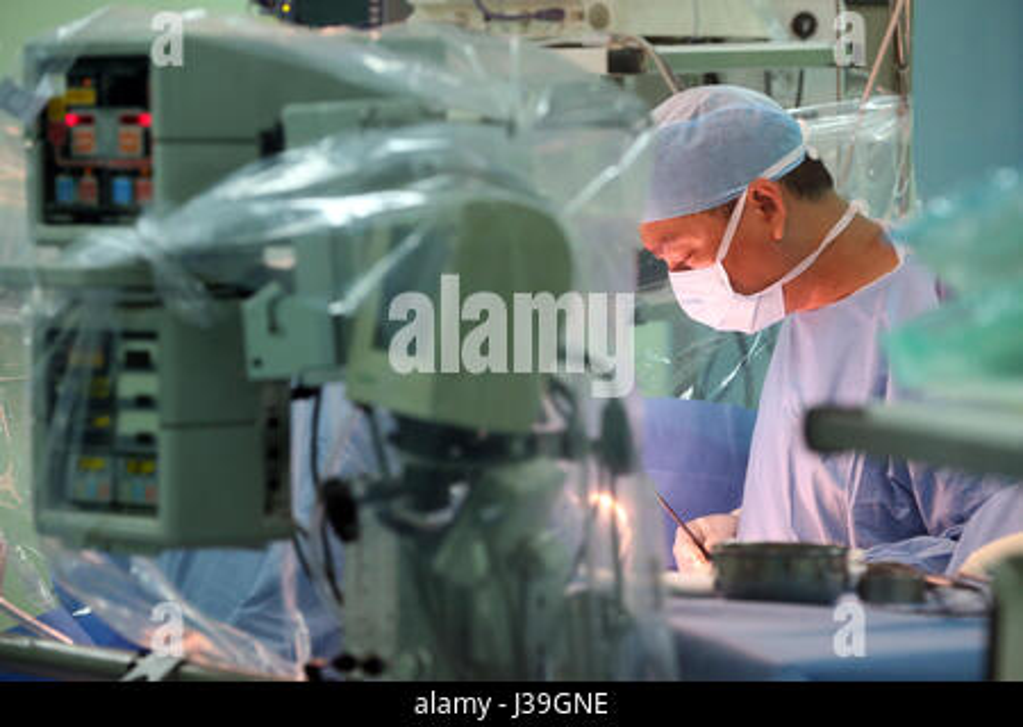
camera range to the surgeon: 240 cm
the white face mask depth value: 241 cm
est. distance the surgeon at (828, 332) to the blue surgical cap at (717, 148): 29 cm
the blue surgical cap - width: 17 cm
